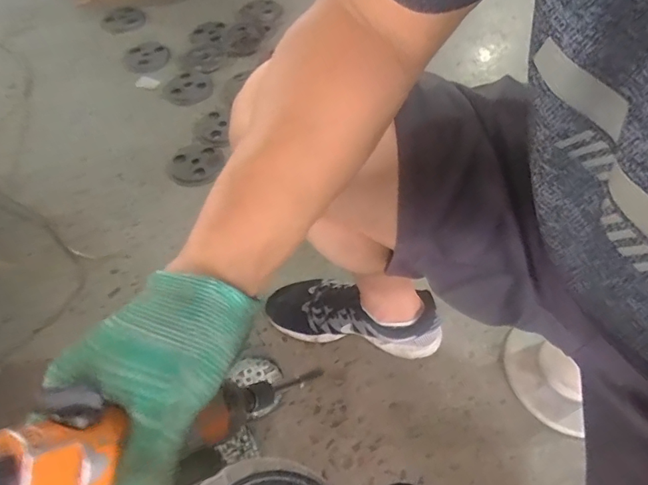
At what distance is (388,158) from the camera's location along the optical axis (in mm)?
404

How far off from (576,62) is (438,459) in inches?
23.97

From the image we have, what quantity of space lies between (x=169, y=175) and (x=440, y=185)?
2.392ft

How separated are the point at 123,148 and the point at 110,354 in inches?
36.50

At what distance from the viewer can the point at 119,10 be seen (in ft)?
4.44

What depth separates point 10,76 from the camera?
1145 millimetres

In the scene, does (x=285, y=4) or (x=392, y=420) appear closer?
(x=392, y=420)

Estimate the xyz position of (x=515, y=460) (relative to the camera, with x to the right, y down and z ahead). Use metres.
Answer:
(0.281, 0.320, 0.668)

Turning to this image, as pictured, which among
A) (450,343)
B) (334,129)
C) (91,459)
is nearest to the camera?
(91,459)

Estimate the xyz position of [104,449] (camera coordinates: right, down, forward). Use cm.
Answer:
(-9.8, 9.3, 20.4)

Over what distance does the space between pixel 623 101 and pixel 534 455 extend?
0.60 m

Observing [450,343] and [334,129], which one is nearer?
[334,129]

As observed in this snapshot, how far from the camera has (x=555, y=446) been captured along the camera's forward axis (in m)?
0.67

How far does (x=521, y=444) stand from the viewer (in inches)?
26.70

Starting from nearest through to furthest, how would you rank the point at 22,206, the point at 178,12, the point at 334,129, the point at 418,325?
the point at 334,129
the point at 418,325
the point at 22,206
the point at 178,12

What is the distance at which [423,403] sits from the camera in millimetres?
719

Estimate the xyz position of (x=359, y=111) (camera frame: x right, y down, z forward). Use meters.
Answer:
(0.025, -0.091, 0.317)

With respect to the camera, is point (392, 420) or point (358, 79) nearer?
point (358, 79)

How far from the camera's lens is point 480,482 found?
65.6cm

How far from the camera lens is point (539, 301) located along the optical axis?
17.34 inches

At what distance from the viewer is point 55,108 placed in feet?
3.62

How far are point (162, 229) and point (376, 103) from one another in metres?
0.68

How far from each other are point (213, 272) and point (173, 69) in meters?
1.10
